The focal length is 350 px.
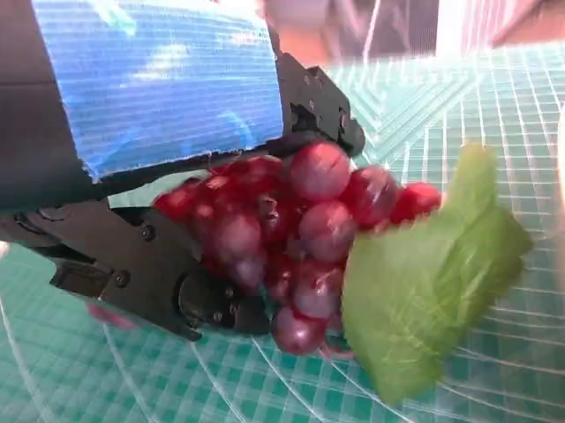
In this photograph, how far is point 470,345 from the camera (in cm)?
11.4

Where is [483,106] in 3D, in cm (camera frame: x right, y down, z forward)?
(12.5, -6.7, 21.2)

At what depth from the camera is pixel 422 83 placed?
0.823 ft

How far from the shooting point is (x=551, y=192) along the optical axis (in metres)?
0.152

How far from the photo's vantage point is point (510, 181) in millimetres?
162

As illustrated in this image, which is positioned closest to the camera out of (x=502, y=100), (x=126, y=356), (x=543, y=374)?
(x=543, y=374)

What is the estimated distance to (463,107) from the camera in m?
0.216

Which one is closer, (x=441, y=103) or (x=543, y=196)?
(x=543, y=196)

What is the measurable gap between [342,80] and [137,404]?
0.864 feet

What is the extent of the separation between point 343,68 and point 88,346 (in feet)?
0.922

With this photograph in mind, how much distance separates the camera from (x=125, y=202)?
0.232 meters

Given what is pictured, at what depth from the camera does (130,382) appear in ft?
0.437

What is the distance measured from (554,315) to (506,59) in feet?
0.684

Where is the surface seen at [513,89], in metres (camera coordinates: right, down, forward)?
(0.147, -0.079, 0.217)

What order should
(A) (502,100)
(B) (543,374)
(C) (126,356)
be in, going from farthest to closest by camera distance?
(A) (502,100) > (C) (126,356) > (B) (543,374)

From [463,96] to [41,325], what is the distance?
10.86 inches

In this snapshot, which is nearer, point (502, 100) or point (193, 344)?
point (193, 344)

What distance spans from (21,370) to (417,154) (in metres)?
0.219

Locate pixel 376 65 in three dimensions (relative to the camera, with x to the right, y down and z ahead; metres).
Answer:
(0.081, -0.126, 0.292)

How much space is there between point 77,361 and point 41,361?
0.064 feet

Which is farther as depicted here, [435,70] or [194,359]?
[435,70]

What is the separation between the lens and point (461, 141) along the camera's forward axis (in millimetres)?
192

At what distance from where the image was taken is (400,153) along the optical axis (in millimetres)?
197
